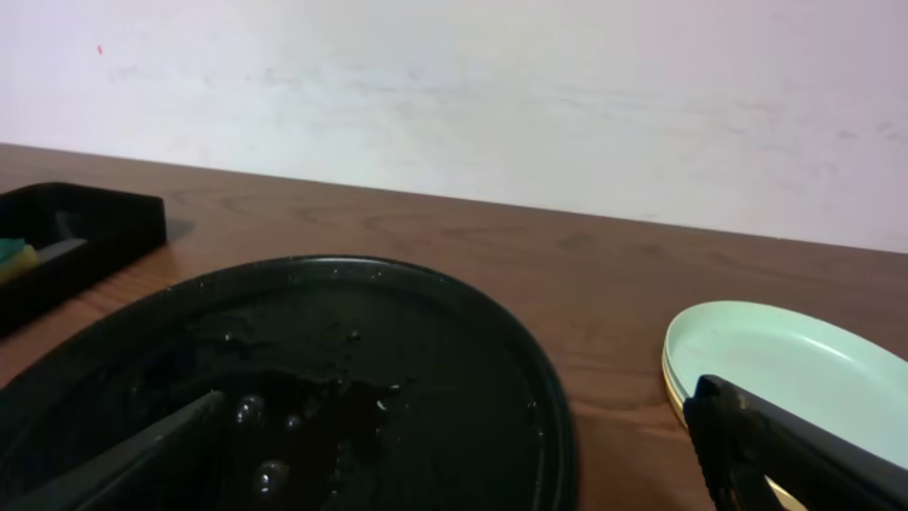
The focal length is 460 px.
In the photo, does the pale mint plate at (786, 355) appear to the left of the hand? No
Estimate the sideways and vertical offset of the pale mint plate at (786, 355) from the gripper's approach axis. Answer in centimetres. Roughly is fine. It's 26 centimetres to the right and 15 centimetres down in the gripper's frame.
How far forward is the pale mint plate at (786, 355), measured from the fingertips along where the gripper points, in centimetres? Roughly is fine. Close to 22 centimetres.
